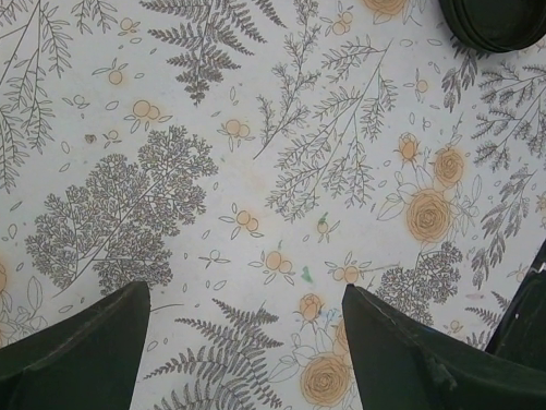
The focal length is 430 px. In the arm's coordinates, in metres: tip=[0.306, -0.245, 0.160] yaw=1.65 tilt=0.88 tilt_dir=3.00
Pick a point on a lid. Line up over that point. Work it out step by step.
Lid: at (504, 10)
Where the gripper would land: (192, 264)
Gap right in the image ≈ 0.227 m
Gap up in the image ≈ 0.188 m
Image right, in the arm's axes = (cos(yaw), sin(yaw)) = (cos(1.65), sin(1.65)) = (-0.079, 0.997)
Image up, in the arm's axes = (-sin(yaw), cos(yaw)) = (-0.997, -0.079)
Move = gap right × image right + gap up × image up = 0.227 × (-0.079, 0.997) + 0.188 × (-0.997, -0.079) = (-0.205, 0.211) m
New position = tip + move = (0.306, -0.245) + (-0.205, 0.211) = (0.101, -0.034) m
Length of the move = √((-0.205)² + 0.211²) = 0.294 m
Already lined up (within 0.02 m)? 0.294 ≥ 0.02, so no
